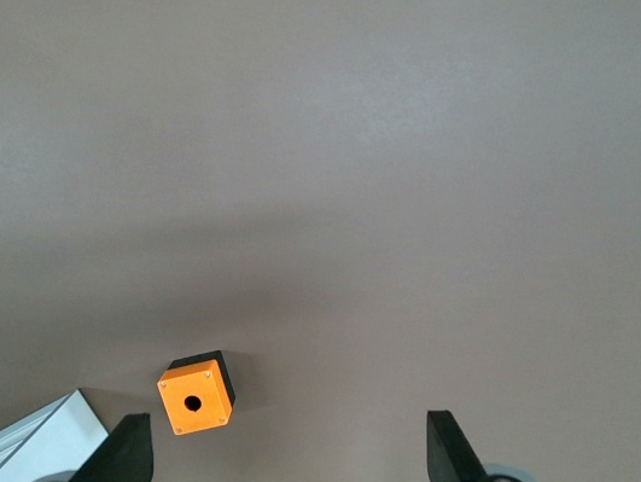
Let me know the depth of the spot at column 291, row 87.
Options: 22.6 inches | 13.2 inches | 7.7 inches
22.6 inches
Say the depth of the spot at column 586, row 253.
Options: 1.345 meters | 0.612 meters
0.612 meters
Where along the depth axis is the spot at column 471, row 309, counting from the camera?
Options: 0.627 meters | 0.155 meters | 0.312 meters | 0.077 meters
0.627 meters
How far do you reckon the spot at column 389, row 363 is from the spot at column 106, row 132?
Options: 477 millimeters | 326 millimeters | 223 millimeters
477 millimeters
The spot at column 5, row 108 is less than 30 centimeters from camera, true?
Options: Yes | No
No
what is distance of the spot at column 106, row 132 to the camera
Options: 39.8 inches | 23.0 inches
23.0 inches
